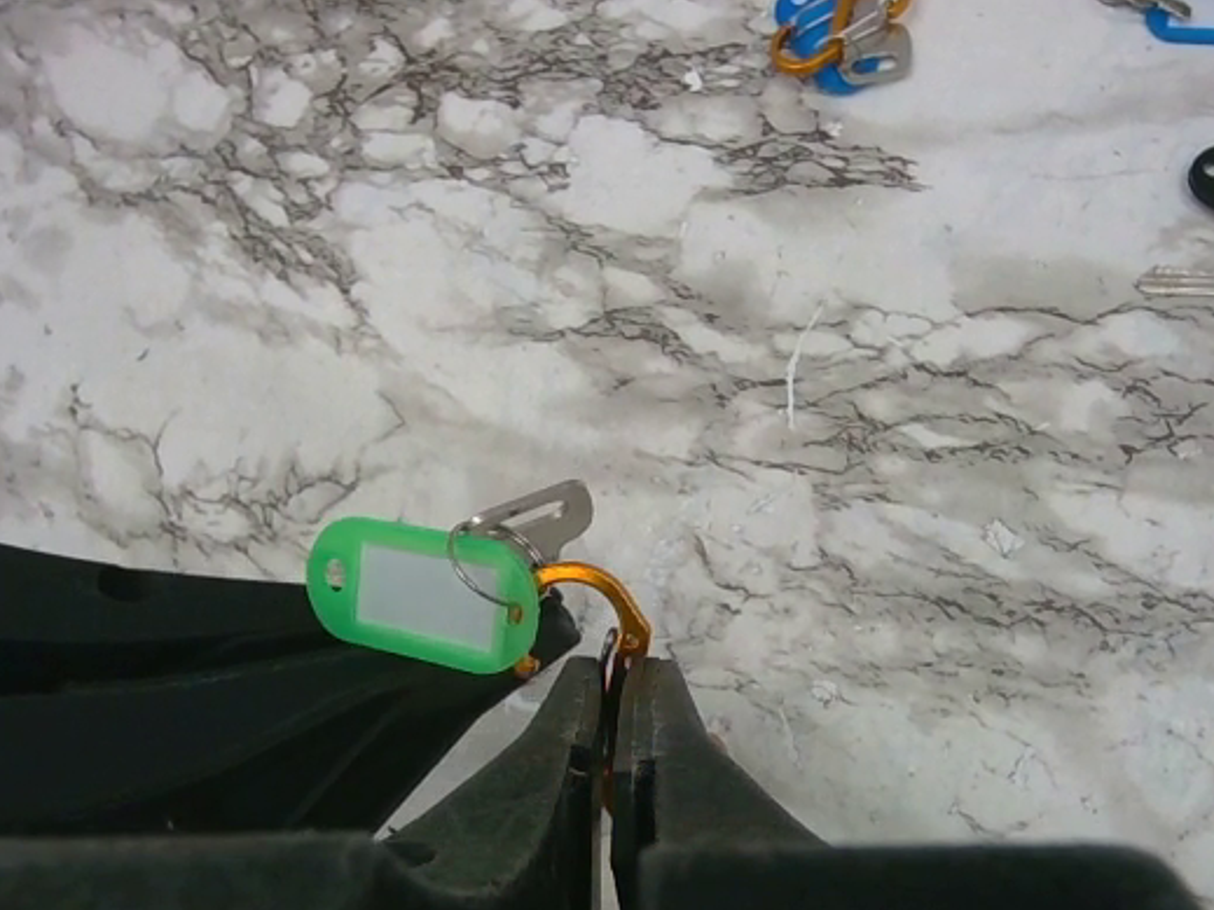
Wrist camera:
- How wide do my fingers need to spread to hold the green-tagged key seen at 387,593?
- Around 2.2 cm
